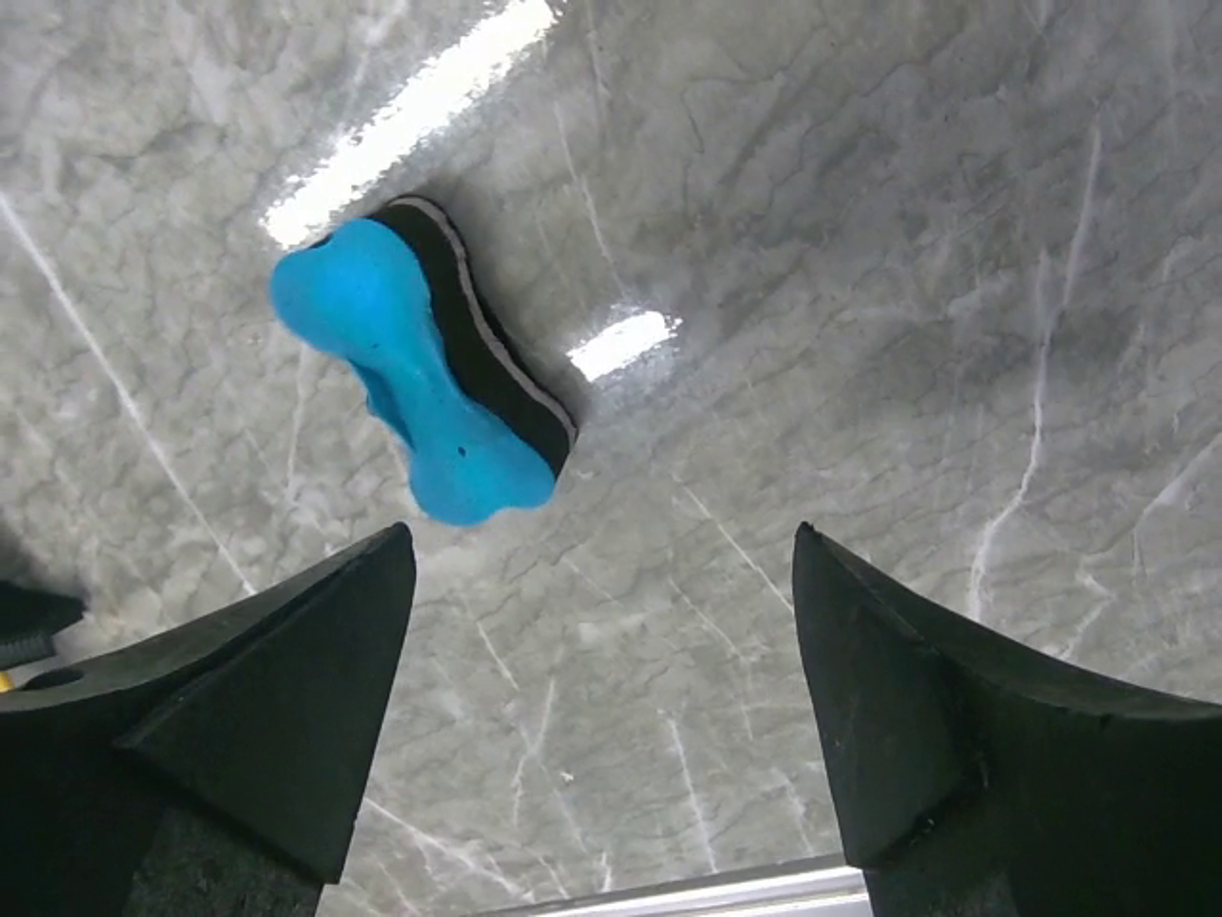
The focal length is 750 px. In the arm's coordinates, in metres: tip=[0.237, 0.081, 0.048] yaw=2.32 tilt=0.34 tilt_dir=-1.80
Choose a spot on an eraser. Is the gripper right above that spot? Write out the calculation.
Eraser: pixel (422, 373)
Going straight down, the gripper lands at: (639, 439)
Error right in the picture ≈ -0.042 m
Error up in the picture ≈ 0.025 m
Picture right, in the arm's axes = (cos(yaw), sin(yaw)) = (cos(2.32), sin(2.32)) = (-0.681, 0.732)
Picture up, in the arm's axes = (-sin(yaw), cos(yaw)) = (-0.732, -0.681)
Move = error right · picture right + error up · picture up = -0.042 · (-0.681, 0.732) + 0.025 · (-0.732, -0.681) = (0.010, -0.048) m
New position = tip + move = (0.237, 0.081) + (0.010, -0.048) = (0.247, 0.033) m
Distance to move = √(0.010² + (-0.048)²) = 0.049 m
Lined up (within 0.02 m)? 0.049 ≥ 0.02, so no
